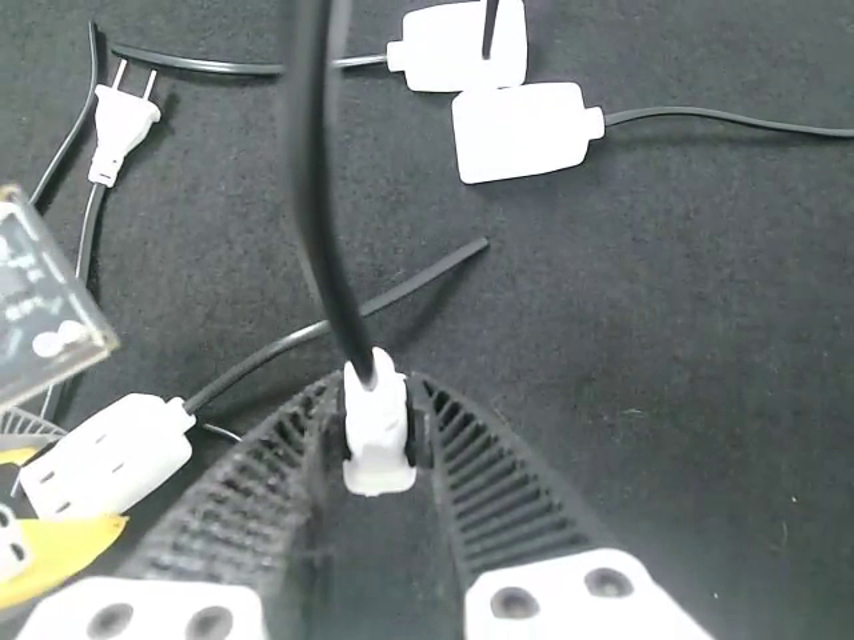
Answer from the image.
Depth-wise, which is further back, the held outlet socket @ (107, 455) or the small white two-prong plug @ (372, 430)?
held outlet socket
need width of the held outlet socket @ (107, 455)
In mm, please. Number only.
32
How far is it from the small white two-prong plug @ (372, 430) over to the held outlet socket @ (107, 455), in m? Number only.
0.125
